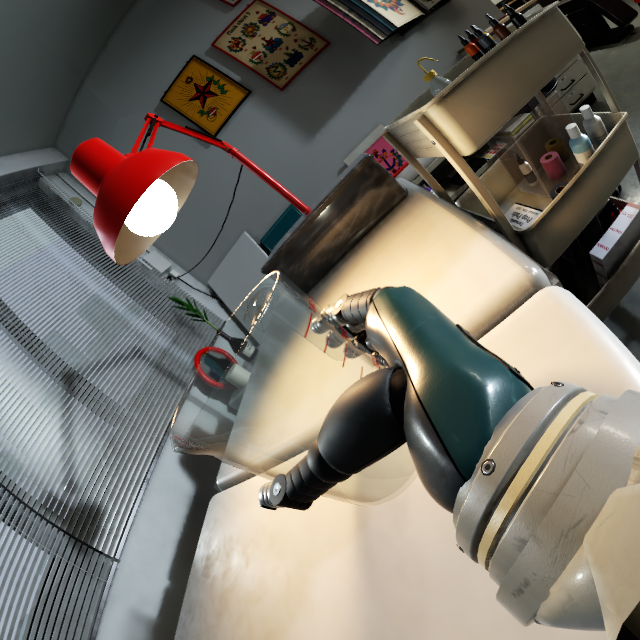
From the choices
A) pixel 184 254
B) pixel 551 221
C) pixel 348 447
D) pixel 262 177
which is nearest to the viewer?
pixel 348 447

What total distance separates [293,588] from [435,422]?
25.2 cm

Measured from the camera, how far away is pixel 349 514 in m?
0.217

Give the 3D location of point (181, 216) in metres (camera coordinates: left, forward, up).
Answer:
(0.981, 1.866, 0.733)

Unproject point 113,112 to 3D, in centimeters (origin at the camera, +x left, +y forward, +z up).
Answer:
(150.3, 141.9, 151.1)

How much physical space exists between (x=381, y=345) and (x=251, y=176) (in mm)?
1920

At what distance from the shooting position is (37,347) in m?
0.941

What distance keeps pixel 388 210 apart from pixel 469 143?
0.317 meters

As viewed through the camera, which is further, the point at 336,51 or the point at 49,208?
the point at 49,208

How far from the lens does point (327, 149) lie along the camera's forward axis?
5.360 feet

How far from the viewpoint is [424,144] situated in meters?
0.450

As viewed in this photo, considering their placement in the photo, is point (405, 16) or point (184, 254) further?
point (184, 254)

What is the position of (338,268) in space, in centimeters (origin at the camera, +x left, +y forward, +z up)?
(-4.4, 69.8, 12.2)

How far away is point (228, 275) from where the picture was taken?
202.6 centimetres

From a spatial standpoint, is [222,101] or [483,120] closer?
[483,120]

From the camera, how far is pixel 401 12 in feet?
3.345

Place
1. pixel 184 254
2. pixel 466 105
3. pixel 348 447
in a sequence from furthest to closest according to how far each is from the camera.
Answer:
pixel 184 254 > pixel 466 105 > pixel 348 447

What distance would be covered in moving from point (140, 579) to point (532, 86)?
166.8 centimetres

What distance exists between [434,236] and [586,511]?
1.408 feet

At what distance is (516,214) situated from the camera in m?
0.483

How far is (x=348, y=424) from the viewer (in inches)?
3.91

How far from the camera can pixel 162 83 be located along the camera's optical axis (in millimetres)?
1354

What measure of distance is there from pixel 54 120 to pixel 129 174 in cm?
254.9
